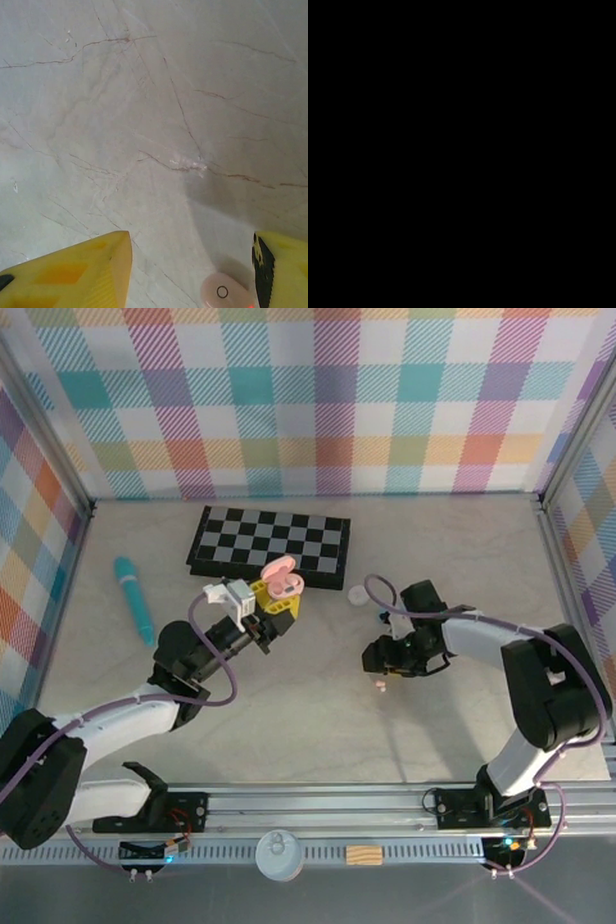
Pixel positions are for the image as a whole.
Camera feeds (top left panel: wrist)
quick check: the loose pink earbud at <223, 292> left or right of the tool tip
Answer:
I'd say right.
